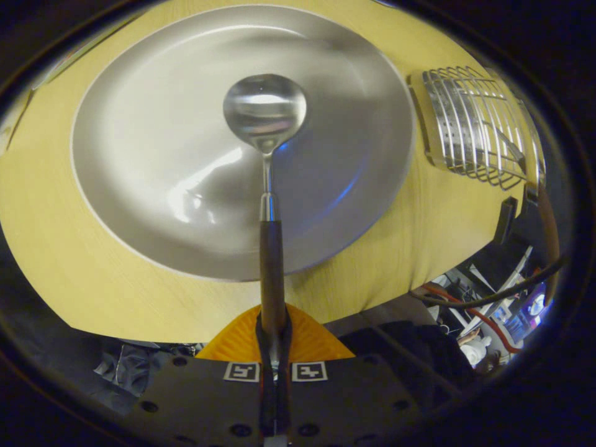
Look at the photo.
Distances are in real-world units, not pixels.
est. distance the spot at pixel (189, 192) to the spot at pixel (300, 295): 14.1 cm
the spot at pixel (166, 331) depth from viewpoint: 18.5 cm
the spot at pixel (354, 184) z-depth: 13.8 cm
camera range to the spot at pixel (208, 252): 12.7 cm
greater camera distance (the spot at pixel (150, 332), the spot at pixel (197, 211)): the spot at pixel (150, 332)
depth to the spot at pixel (300, 295): 18.2 cm
range to the spot at pixel (189, 192): 12.0 cm
